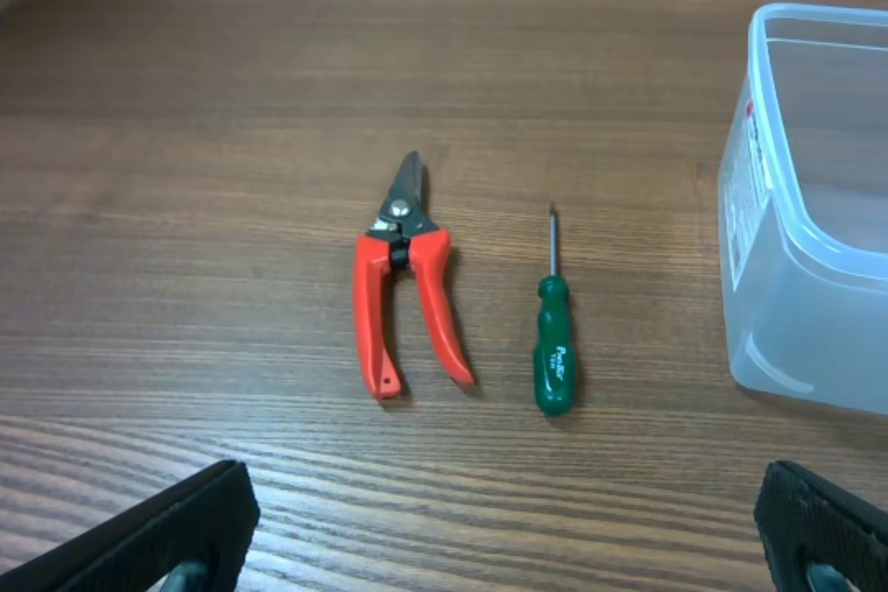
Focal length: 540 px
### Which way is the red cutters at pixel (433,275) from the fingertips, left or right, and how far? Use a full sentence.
The TCP must translate sideways to align with the red cutters at pixel (433,275), by 3.8 centimetres left.

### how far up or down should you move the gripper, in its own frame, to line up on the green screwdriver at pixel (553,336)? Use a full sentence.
The up/down offset of the green screwdriver at pixel (553,336) from the tool axis, in the gripper's own frame, is 4.9 centimetres down.

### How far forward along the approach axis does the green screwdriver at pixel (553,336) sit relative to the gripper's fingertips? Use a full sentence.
The approach-axis offset between the TCP and the green screwdriver at pixel (553,336) is 13.8 centimetres.

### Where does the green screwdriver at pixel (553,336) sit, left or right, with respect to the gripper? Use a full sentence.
For alignment with the green screwdriver at pixel (553,336), the direction of travel is right.

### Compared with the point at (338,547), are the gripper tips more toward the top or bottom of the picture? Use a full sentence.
The gripper tips are closer to the top edge than the point at (338,547).

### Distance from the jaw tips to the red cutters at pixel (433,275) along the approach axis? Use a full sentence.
Looking down the gripper's axis, the fingertips are behind the red cutters at pixel (433,275) by 17.2 centimetres.

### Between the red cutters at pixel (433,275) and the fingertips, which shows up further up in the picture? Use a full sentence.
In the picture, the red cutters at pixel (433,275) appears further up.

